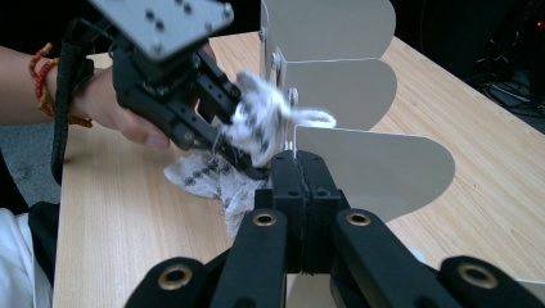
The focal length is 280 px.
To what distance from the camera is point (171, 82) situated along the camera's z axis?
7.59 inches

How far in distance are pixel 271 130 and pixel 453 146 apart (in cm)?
29.6

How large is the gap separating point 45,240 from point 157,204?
13.1 cm

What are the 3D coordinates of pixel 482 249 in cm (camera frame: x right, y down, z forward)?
(20.4, 9.2, 26.8)

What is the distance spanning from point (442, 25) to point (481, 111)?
1213 mm

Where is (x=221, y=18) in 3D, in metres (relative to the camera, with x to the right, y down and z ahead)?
(-0.030, -0.081, 0.167)

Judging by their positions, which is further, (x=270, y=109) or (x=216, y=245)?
(x=216, y=245)

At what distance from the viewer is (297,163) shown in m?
0.103

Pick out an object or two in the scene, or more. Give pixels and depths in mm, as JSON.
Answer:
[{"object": "white divider rack", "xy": [347, 84], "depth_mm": 176}]

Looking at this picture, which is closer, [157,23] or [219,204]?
[157,23]

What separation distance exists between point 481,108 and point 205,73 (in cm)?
42.7

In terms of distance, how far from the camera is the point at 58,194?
100.8 centimetres

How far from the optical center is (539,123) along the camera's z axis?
4.739ft

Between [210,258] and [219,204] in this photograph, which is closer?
[210,258]

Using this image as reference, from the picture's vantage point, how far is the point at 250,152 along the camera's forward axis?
200 millimetres

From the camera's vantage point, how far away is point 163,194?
0.959ft

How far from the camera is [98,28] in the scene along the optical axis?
0.199 metres

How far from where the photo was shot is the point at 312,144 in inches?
4.74
